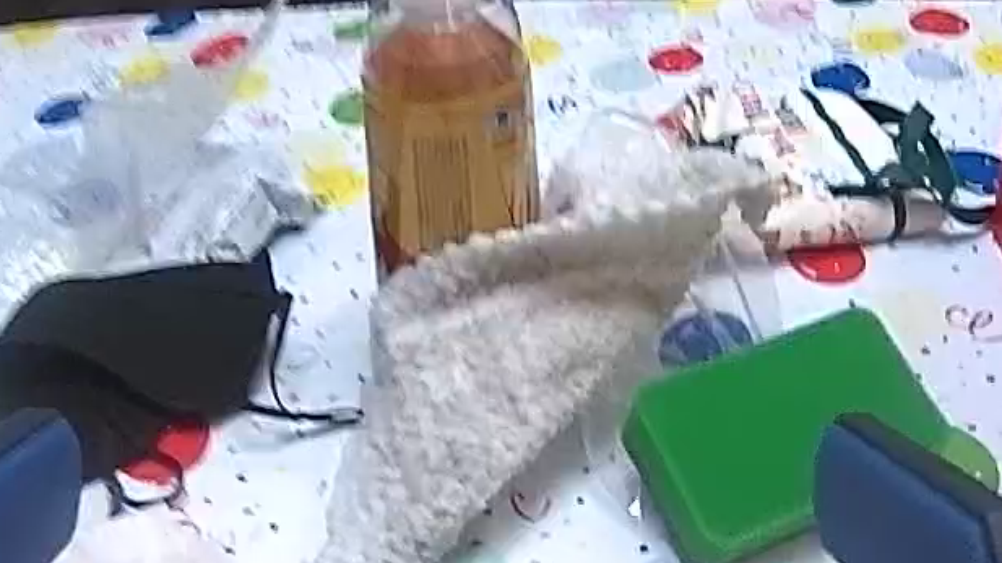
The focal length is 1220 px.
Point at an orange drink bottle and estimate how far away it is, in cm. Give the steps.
Position in the image: (452, 106)
Opposite edges: (364, 104), (531, 91)
Span in the image = √((531 − 364)² + (104 − 91)²) = 168 px
Actual span ≈ 6.1 cm
Distance = focal length × actual span / span in the image = 1220 × 6.1 / 168 = 44.3 cm
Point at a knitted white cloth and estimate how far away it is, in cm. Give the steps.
Position in the image: (497, 369)
Opposite edges: (326, 501), (713, 155)
Span in the image = √((713 − 326)² + (501 − 155)²) = 519 px
Actual span ≈ 19.6 cm
Distance = focal length × actual span / span in the image = 1220 × 19.6 / 519 = 46.1 cm
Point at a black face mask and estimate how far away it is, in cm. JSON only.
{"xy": [140, 341], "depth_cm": 50.0}
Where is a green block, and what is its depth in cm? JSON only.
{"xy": [760, 455], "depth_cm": 39.3}
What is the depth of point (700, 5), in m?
0.824
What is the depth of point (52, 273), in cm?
58.4
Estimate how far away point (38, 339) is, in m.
0.500
